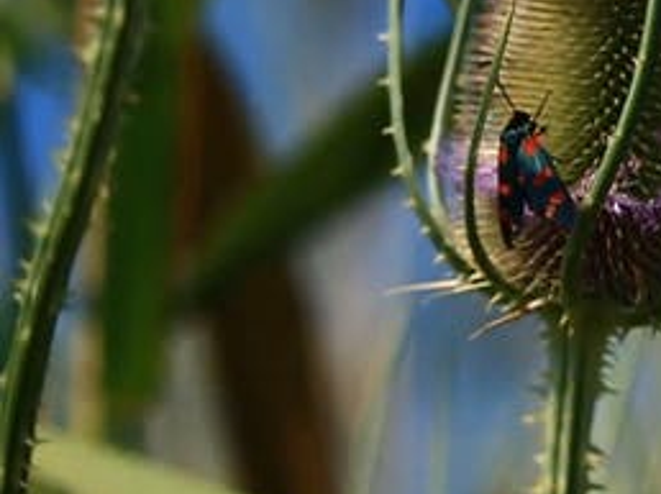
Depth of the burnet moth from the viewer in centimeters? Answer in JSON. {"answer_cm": 43.0}
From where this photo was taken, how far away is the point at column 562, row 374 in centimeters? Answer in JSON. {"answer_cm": 44.3}
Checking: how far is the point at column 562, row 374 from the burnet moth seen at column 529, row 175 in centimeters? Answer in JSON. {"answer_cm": 3.1}
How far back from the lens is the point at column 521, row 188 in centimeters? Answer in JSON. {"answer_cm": 43.2}
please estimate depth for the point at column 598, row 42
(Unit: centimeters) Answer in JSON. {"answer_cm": 44.8}
